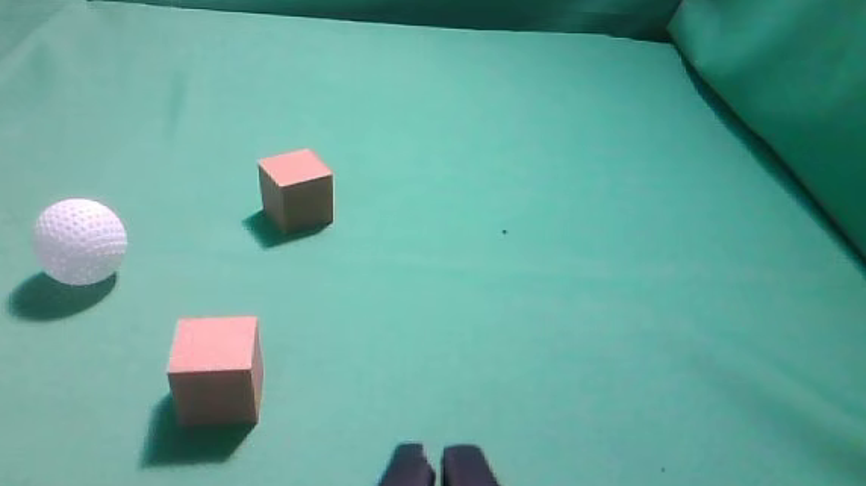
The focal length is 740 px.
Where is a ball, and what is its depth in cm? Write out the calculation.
Pixel: (79, 241)
Opposite edges: (80, 199), (80, 286)
Apparent size = 286 - 199 = 87 px
True size ~ 3.9 cm
Depth = focal length * true size / apparent size = 740 * 3.9 / 87 = 33.2 cm
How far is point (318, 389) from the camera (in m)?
0.294
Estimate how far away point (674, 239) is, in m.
0.381
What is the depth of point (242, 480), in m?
0.259
